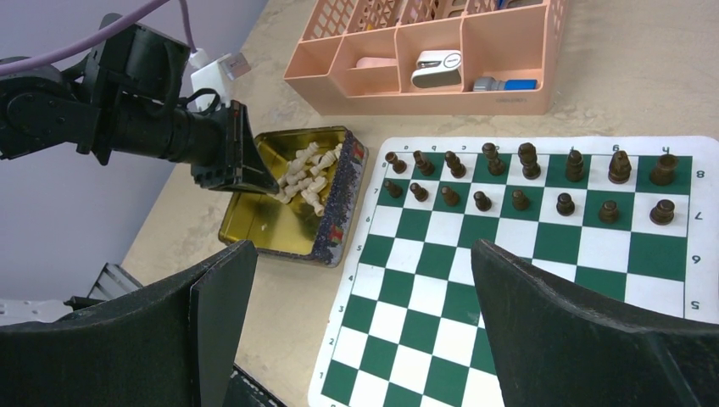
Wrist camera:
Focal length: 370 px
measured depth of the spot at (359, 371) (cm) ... 38.6
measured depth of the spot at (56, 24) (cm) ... 57.0
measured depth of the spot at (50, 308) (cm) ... 40.0
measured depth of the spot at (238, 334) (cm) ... 13.0
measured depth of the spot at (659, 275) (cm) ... 29.2
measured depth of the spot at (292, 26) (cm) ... 71.5
